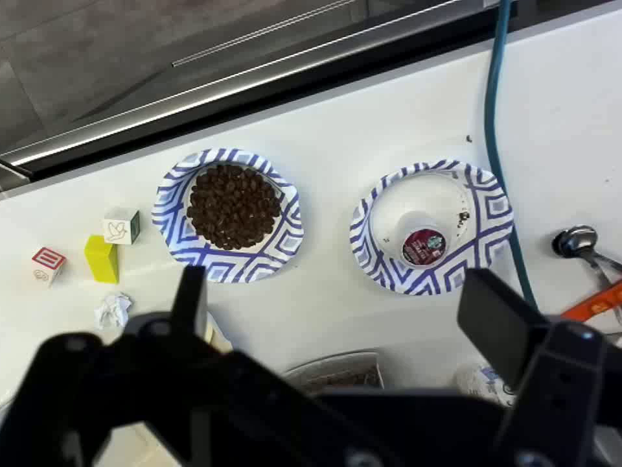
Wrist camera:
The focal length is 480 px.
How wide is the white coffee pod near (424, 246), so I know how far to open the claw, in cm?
Best guess: 4.9 cm.

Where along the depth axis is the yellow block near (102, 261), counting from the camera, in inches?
20.0 in or so.

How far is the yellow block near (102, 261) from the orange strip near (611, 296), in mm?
Just about 520 mm.

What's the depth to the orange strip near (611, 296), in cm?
Somewhere near 47.5 cm.

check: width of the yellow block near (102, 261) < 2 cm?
No

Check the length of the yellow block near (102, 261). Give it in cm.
Somewhere around 5.4 cm.

